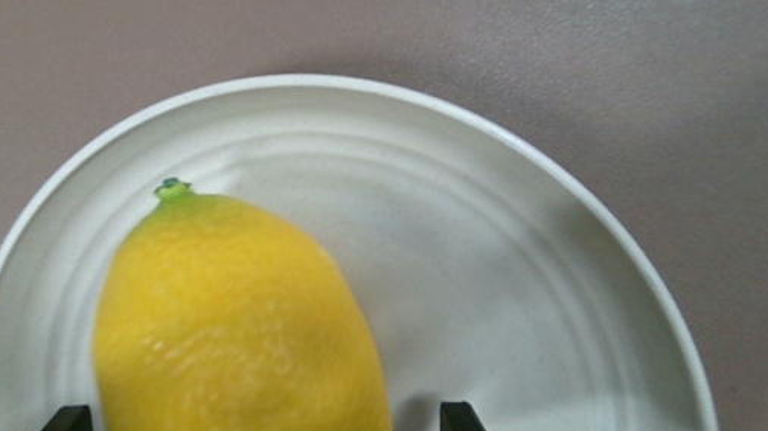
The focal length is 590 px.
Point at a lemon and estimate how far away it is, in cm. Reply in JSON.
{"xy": [244, 372], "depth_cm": 11.5}
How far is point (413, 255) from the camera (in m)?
0.15
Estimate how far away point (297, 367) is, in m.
0.12
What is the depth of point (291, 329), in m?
0.12
